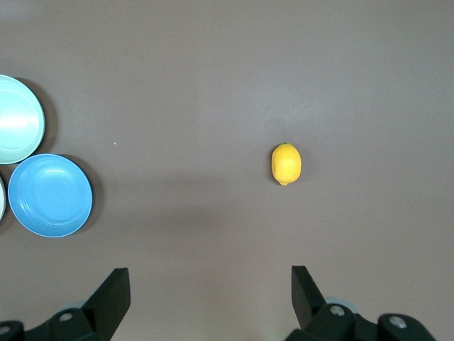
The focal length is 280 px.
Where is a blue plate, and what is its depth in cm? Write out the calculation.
Position in the image: (50, 190)
Edges: (8, 195), (91, 195)
Size in pixels = 91 - 8 = 83 px
Real size ≈ 19.0 cm
Distance = focal length · real size / size in pixels = 280 · 19.0 / 83 = 64.1 cm
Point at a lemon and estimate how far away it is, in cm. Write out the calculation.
Position in the image: (286, 159)
Edges: (286, 143), (286, 184)
Size in pixels = 184 - 143 = 41 px
Real size ≈ 8.7 cm
Distance = focal length · real size / size in pixels = 280 · 8.7 / 41 = 59.4 cm
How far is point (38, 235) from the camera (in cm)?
66.5
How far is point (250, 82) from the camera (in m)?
0.60
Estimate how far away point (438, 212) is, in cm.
62.6
